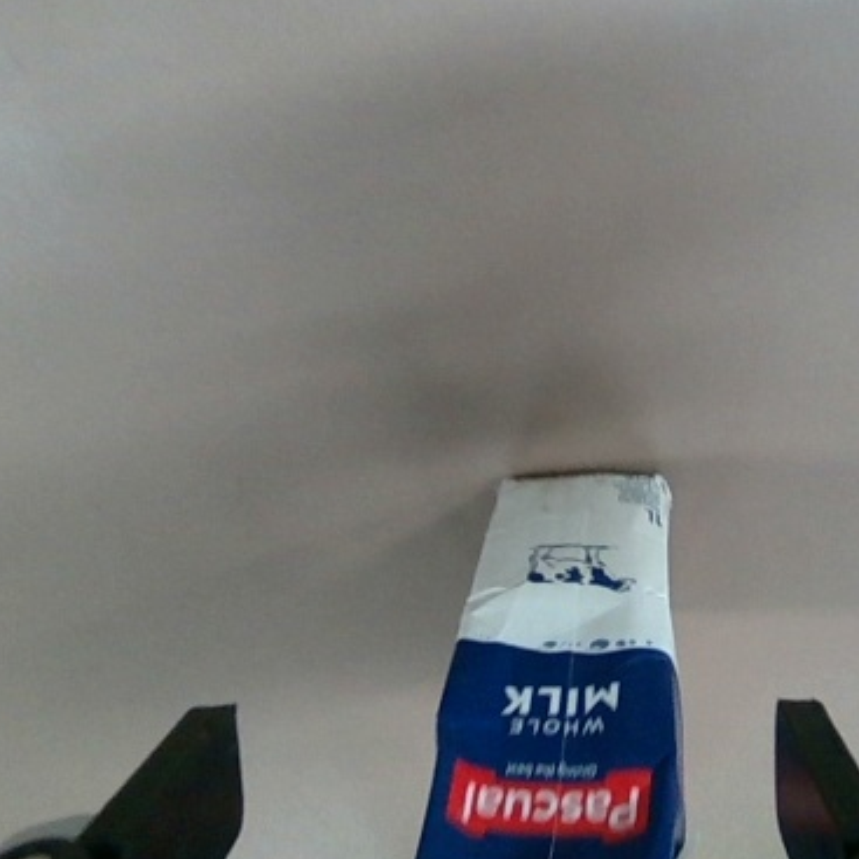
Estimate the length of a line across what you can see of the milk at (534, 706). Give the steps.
Real size: about 6.8 cm
Endpoints: (438, 706), (679, 706)
Size in pixels = 679 - 438 = 241 px
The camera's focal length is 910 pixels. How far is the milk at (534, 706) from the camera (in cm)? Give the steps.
Distance = focal length * real size / size in pixels = 910 * 6.8 / 241 = 25.7 cm
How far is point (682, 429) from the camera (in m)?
0.381
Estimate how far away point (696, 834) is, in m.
0.478
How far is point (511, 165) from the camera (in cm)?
34.1
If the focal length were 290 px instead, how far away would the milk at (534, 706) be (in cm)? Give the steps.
Distance = focal length * real size / size in pixels = 290 * 6.8 / 241 = 8.2 cm
